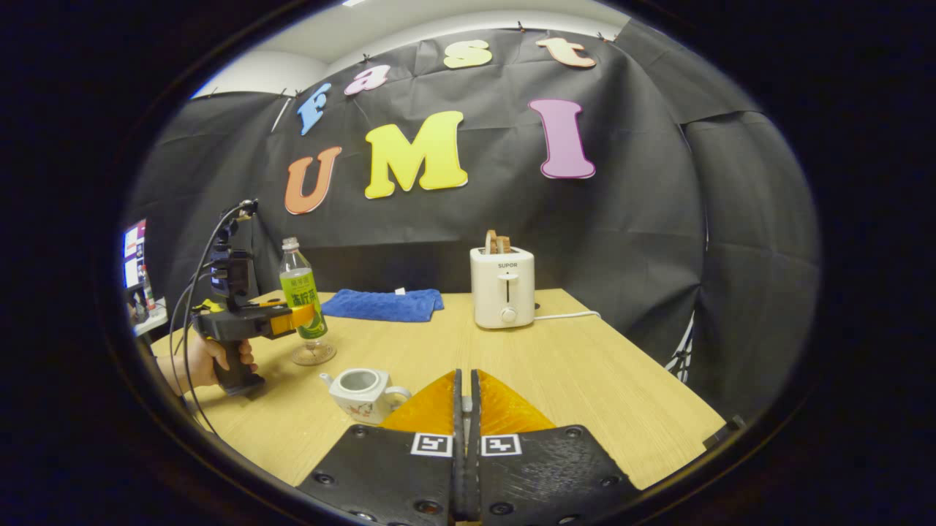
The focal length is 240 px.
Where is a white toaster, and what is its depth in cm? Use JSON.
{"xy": [502, 271], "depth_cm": 45.6}
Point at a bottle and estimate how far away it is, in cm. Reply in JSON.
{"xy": [297, 280], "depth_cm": 31.2}
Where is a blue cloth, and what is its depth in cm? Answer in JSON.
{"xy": [365, 305], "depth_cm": 61.7}
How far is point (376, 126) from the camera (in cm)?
66.6
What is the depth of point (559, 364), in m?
0.327
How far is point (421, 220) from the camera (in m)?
0.710
